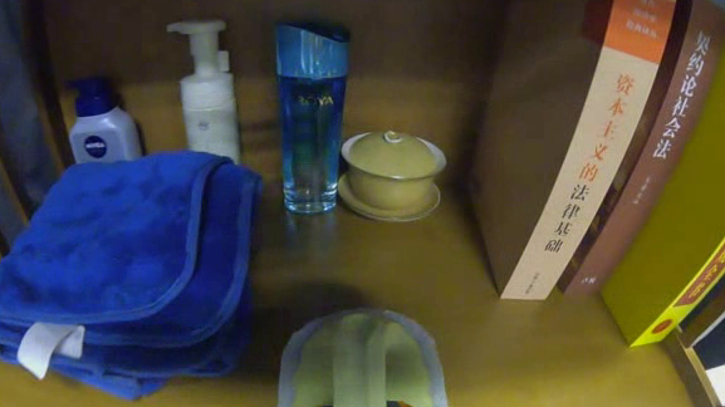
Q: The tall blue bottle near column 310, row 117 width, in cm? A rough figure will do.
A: Around 5 centimetres.
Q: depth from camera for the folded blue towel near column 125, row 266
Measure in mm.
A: Around 201 millimetres.
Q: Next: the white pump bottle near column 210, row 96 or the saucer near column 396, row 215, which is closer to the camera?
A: The white pump bottle.
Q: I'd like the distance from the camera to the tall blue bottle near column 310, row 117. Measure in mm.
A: Around 288 millimetres.
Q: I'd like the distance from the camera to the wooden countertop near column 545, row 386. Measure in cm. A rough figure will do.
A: Around 23 centimetres.
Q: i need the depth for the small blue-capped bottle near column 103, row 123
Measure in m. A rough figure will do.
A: Around 0.29 metres.
